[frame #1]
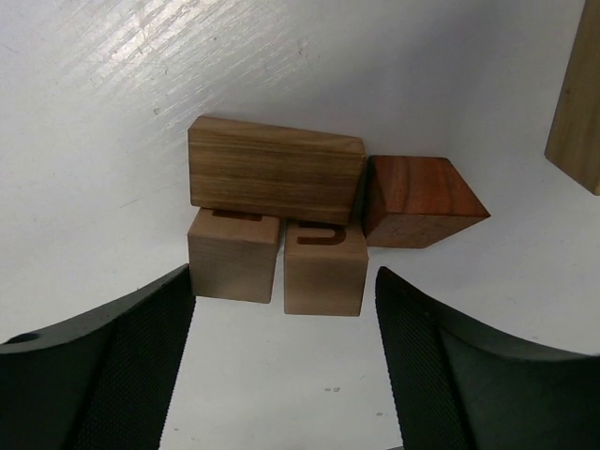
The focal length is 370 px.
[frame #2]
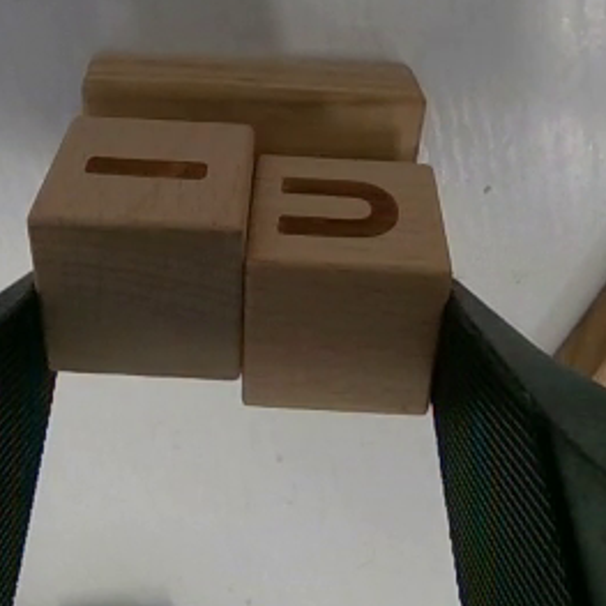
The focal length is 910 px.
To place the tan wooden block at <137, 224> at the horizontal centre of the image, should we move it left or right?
right

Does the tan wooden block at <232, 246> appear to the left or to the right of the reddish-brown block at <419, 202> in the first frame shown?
left

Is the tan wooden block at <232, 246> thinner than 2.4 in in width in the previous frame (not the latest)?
yes

